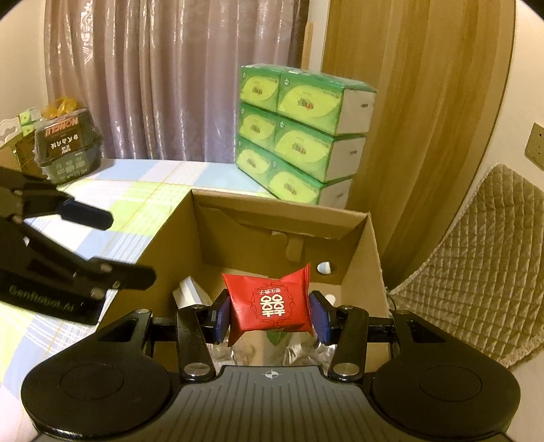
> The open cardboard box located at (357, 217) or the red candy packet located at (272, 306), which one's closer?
red candy packet
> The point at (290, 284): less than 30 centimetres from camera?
Yes
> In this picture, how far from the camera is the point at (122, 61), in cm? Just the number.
102.1
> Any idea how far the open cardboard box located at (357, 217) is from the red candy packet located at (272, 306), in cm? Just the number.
17.9
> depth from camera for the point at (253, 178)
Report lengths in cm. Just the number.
54.8
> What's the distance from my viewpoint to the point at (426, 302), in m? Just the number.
0.622
